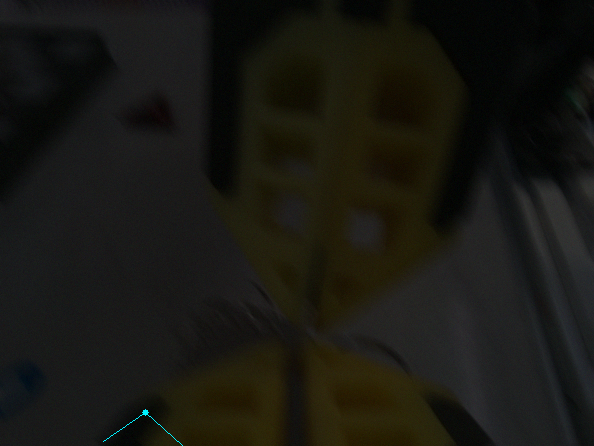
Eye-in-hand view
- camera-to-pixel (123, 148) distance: 0.38 meters.
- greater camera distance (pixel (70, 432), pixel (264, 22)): Pixel (70, 432).
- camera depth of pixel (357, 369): 0.07 meters.
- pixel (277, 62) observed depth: 0.06 meters.
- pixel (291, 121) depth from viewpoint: 0.06 meters.
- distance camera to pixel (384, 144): 0.06 meters.
